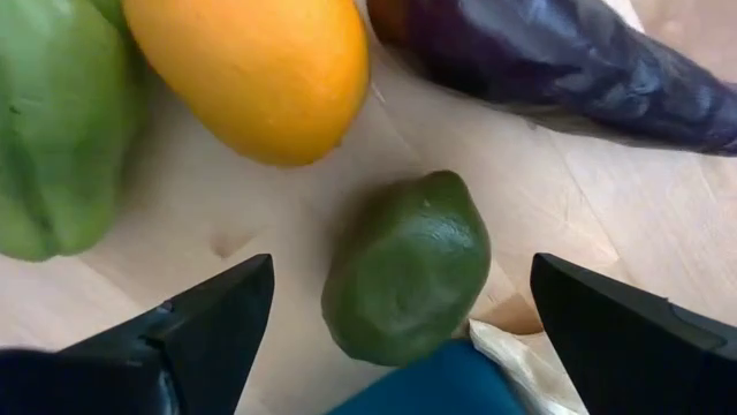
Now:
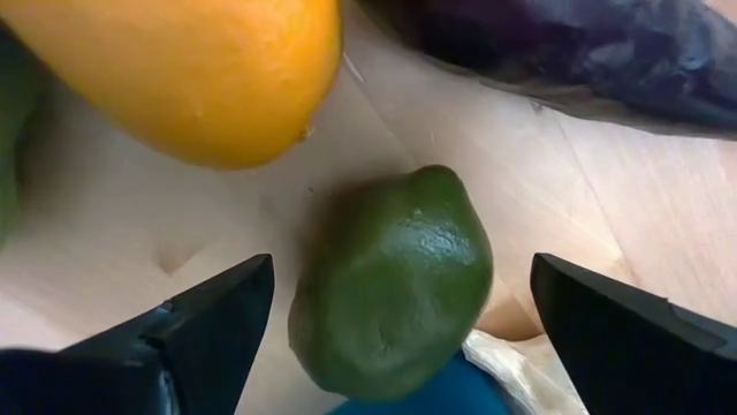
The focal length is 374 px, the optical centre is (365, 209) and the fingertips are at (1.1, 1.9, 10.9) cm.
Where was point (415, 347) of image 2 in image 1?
[424, 314]
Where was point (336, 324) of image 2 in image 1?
[360, 294]
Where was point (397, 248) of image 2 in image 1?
[410, 232]
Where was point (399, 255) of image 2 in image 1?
[411, 238]
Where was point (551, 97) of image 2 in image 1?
[533, 114]
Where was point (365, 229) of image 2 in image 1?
[386, 215]
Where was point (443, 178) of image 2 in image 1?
[449, 178]
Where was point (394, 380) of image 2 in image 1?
[408, 343]
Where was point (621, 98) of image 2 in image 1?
[588, 115]
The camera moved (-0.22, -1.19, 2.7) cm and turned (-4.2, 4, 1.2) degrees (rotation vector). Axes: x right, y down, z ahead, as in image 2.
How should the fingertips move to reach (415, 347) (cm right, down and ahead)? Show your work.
Same point in image 1: (424, 314)
Lens distortion: small
Without the rotation = (424, 314) rotated by (4.2, -4, -1.2) degrees = (399, 283)
Shift in y = 283 - 347 = -64 px
Pixels from centre = 283 - 209 = 74 px
Depth = (focal length * move down - pixels from centre * move ahead) / shift = (374 * (-1.19) - 74 * 2.7) / (-64) = (-445.06 - 199.8) / (-64) = -644.86 / (-64) = 10.1 cm
Right of the camera = (x - centre x) * depth / focal length = (415 - 365) * 10.1 / 374 = 1.4 cm
Down from the camera = (y - centre y) * depth / focal length = (347 - 209) * 10.1 / 374 = 3.7 cm
Offset = (right, down, depth) - fingertips = (1.4, 3.7, 10.1) - (1.1, 1.9, 10.9) = (0.3, 1.8, -0.8) cm
Between the fingers? maybe
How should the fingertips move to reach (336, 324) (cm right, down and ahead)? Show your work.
Same point in image 1: (360, 294)
Lens distortion: small
Without the rotation = (360, 294) rotated by (4.2, -4, -1.2) degrees = (336, 266)
Shift in y = 266 - 324 = -58 px
Pixels from centre = 266 - 209 = 57 px
Depth = (focal length * move down - pixels from centre * move ahead) / shift = (374 * (-1.19) - 57 * 2.7) / (-58) = (-445.06 - 153.9) / (-58) = -598.96 / (-58) = 10.3 cm
Right of the camera = (x - centre x) * depth / focal length = (336 - 365) * 10.3 / 374 = -0.8 cm
Down from the camera = (y - centre y) * depth / focal length = (324 - 209) * 10.3 / 374 = 3.2 cm
Offset = (right, down, depth) - fingertips = (-0.8, 3.2, 10.3) - (1.1, 1.9, 10.9) = (-1.9, 1.3, -0.6) cm
Between the fingers? maybe
